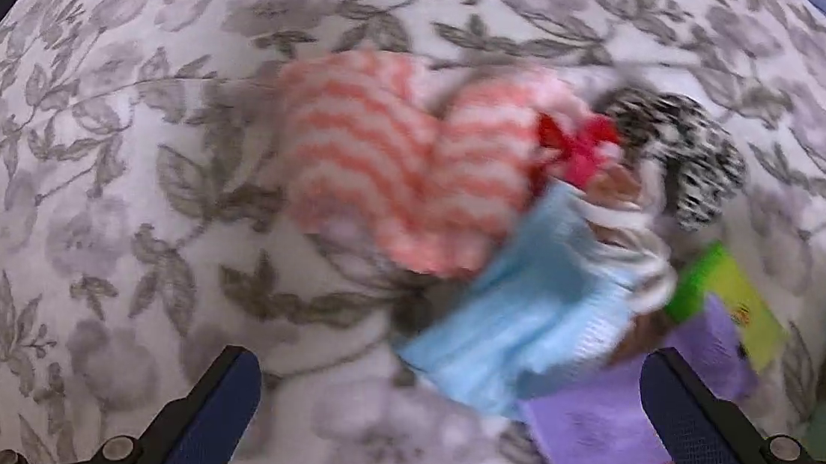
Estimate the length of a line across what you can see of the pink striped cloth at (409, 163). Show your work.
Real size: about 9.9 cm
Endpoints: (280, 151), (531, 176)
Size in the image = sqrt((531 - 280)^2 + (176 - 151)^2) = 252 px
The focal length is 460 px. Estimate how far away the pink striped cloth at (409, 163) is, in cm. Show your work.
Depth = focal length * real size / size in the image = 460 * 9.9 / 252 = 18.1 cm
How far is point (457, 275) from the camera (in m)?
0.171
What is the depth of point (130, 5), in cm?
26.4
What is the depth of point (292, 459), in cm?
17.4
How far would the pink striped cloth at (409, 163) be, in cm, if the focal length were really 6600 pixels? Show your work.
Depth = focal length * real size / size in the image = 6600 * 9.9 / 252 = 259.3 cm
